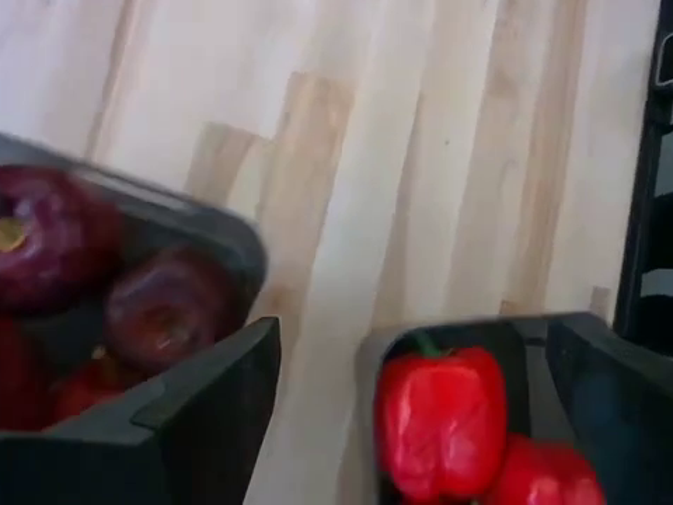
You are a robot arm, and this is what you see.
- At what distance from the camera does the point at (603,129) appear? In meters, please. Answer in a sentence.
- The range from the camera to the point at (603,129) is 0.338 m.
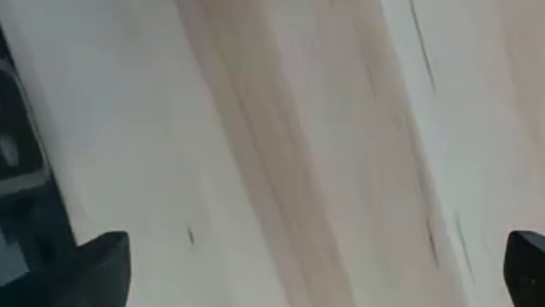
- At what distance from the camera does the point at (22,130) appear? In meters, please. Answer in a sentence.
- The range from the camera to the point at (22,130) is 0.187 m.
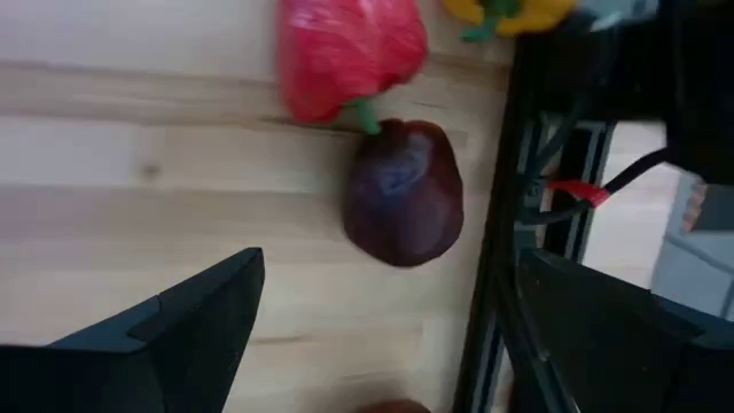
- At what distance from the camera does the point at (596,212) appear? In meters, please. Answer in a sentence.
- The range from the camera to the point at (596,212) is 0.283 m.
